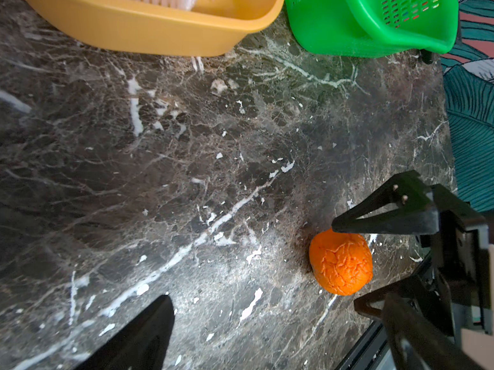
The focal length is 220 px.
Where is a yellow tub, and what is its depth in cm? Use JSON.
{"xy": [113, 23], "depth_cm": 11.0}
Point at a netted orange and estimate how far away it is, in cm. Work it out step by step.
Position in the image: (339, 252)
Opposite edges: (313, 270), (370, 252)
Size in pixels = sqrt((370 - 313)**2 + (270 - 252)**2) = 60 px
Real size ~ 5.3 cm
Distance = focal length * real size / size in pixels = 220 * 5.3 / 60 = 19.4 cm
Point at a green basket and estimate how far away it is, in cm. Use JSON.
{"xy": [367, 27], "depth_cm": 17.2}
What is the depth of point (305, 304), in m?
0.245
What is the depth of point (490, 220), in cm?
15.2
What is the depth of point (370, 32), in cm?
17.6
